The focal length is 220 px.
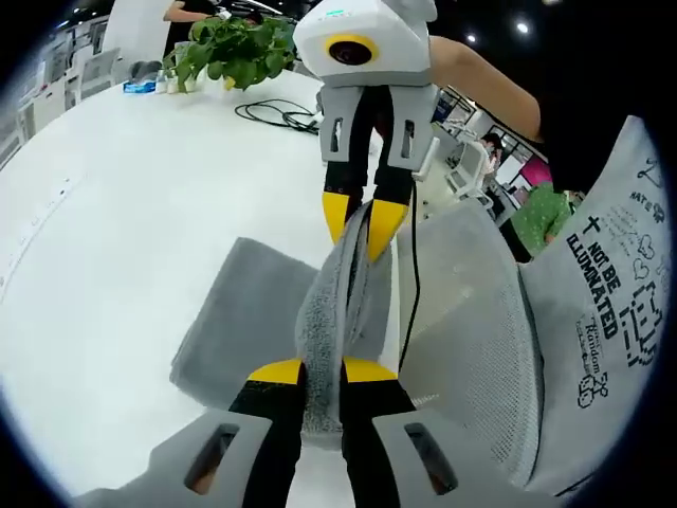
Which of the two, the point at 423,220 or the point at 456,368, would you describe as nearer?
the point at 456,368

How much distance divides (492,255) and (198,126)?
0.624 meters

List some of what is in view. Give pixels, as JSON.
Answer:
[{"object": "white table", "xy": [116, 243]}]

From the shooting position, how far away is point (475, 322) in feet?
0.837

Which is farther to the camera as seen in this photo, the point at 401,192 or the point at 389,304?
the point at 389,304

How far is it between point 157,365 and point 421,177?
0.265 m

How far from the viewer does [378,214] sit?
14.0 centimetres

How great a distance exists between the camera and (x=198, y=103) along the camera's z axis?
444mm

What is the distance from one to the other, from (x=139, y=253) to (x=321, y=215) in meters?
0.274

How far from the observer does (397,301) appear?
318 mm

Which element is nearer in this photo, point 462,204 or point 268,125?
point 462,204

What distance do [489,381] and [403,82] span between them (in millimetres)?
319

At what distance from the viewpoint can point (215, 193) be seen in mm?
290

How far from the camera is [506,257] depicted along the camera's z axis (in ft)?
0.866

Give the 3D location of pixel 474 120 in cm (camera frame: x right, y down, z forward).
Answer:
(390.3, -373.0, 428.4)

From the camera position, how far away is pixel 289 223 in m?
0.319

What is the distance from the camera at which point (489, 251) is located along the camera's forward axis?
28.4 cm

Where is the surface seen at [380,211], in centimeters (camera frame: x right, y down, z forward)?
(3.2, -3.0, 13.9)
